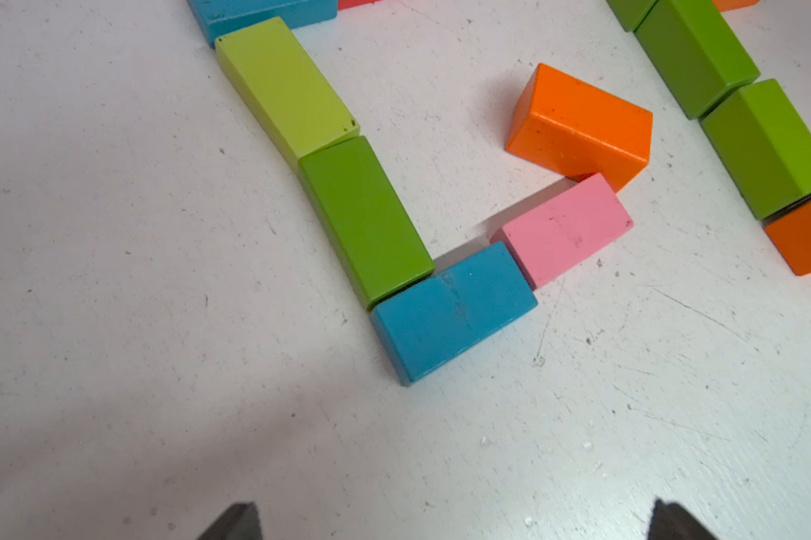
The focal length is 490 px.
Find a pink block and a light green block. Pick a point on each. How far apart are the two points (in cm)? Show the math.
Pink block: pixel (577, 223), depth ≈ 21.4 cm
Light green block: pixel (284, 89), depth ≈ 19.9 cm
Gap in the image plane ≈ 13.2 cm
Depth gap = 21.4 - 19.9 = 1.5 cm
Straight-line distance = √(gap in the image plane² + depth gap²) = √(13.2² + 1.5²) = 13.3 cm
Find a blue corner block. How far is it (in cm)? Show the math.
Pixel: (431, 321)
Opposite edges: (386, 348), (523, 276)
Apparent size = √((523 - 386)² + (348 - 276)²) = 155 px
True size ≈ 6.0 cm
Distance from the camera = focal length × true size / apparent size = 490 × 6.0 / 155 = 19.0 cm
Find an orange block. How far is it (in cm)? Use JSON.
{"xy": [577, 132], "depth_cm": 21.5}
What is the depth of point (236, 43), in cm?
20.1
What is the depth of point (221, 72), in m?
0.21
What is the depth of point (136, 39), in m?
0.21
